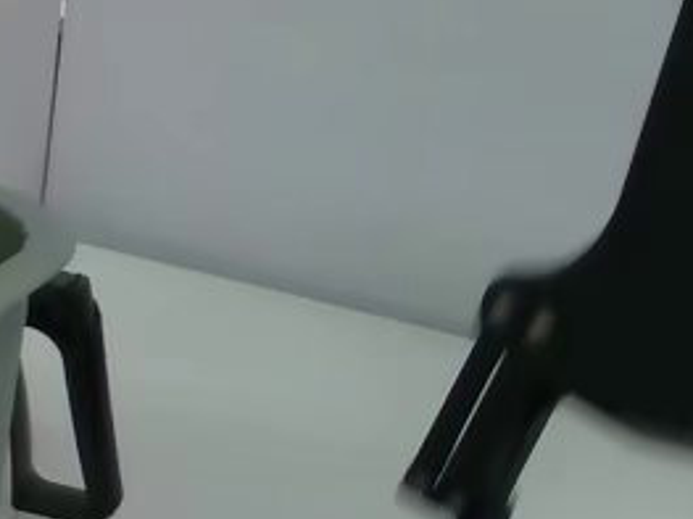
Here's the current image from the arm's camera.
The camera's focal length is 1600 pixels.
Query: I need the actual distance from the surface at <644, 48> to the surface at <425, 133>, not the on-screen one. Report lengths in cm. Just the number.
Result: 12.5
Query: Check the photo: how much farther is the surface at <644, 48> than the surface at <372, 486>? Report lengths in cm. Just the number.
Result: 16.3
Query: How much distance lies between the surface at <372, 486> and the surface at <472, 67>, point to point? Report lengths in cm. Just the number.
Result: 27.9
Query: Compute the depth of the surface at <254, 35> in camera coordinates. Report lengths in cm. Just the number.
Result: 89.2
Query: Checking: how far is the surface at <254, 35> from the surface at <536, 225>? Report lengths in cm. Just the number.
Result: 18.8
Query: what depth is the surface at <472, 67> at
Report lengths in cm. Just the number.
Result: 87.6
Query: Where along the depth axis is the surface at <393, 111>, counting from the camera? Report lengths in cm. Just the number.
Result: 89.0
